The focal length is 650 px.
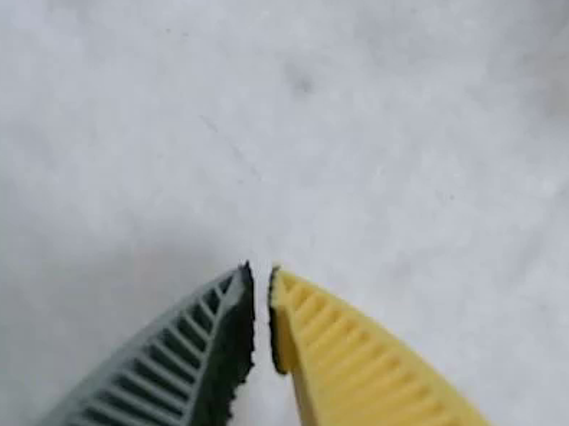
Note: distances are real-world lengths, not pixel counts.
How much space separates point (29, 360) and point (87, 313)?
0.019m

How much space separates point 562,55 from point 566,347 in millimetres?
85

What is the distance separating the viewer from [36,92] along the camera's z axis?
0.617 feet

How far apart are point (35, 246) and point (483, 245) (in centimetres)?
12.6

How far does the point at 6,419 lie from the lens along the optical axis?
18.0 cm

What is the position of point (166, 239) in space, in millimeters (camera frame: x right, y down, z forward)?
(-33, 7, 184)

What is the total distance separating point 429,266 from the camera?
18.4 centimetres

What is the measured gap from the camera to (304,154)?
18.7 centimetres

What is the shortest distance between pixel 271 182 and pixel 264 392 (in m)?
0.058

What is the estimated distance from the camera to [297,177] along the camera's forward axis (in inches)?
7.33

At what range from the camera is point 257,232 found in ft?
0.606

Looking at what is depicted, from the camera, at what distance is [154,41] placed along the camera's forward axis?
0.190 metres

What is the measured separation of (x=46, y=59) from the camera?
189 mm

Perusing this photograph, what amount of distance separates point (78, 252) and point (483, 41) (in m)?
0.133

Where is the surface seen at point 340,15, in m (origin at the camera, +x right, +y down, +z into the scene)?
(0.017, -0.059, 0.191)

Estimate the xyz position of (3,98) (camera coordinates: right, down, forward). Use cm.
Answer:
(-8.1, -3.3, 18.8)

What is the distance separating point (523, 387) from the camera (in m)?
0.181
